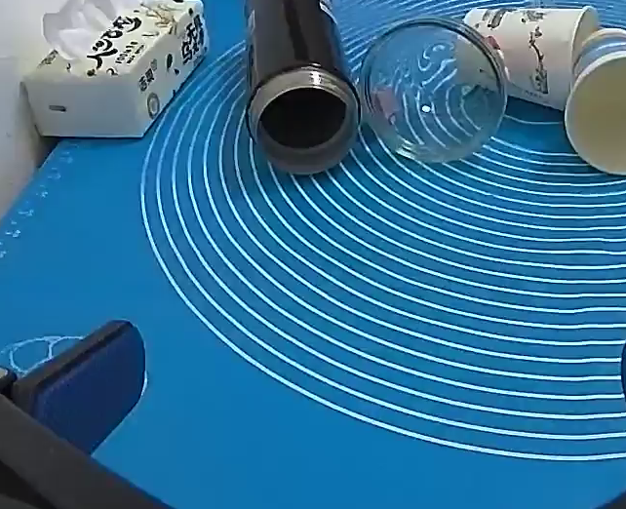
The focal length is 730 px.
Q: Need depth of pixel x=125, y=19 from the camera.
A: 49.7 centimeters
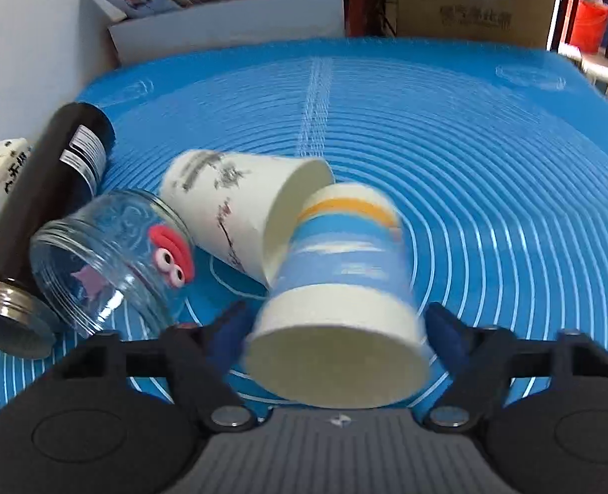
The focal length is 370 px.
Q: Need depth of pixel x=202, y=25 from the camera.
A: 42.7 centimeters
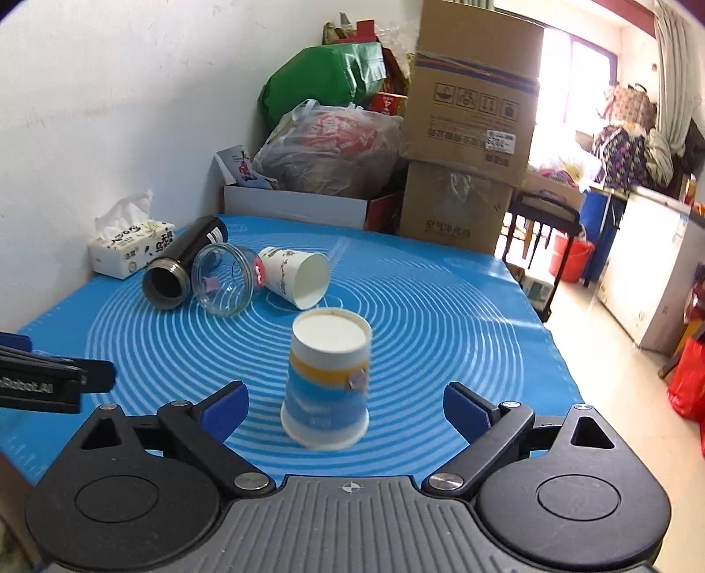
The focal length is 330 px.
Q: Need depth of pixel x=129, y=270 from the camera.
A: 41.0 centimeters
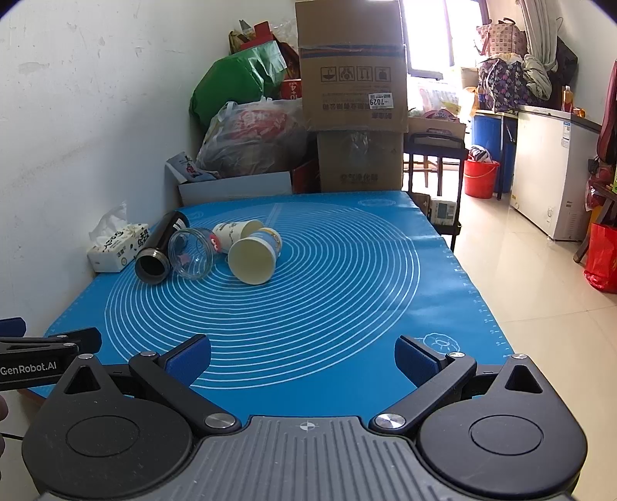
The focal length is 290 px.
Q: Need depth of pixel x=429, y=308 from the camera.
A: 33.6 centimeters
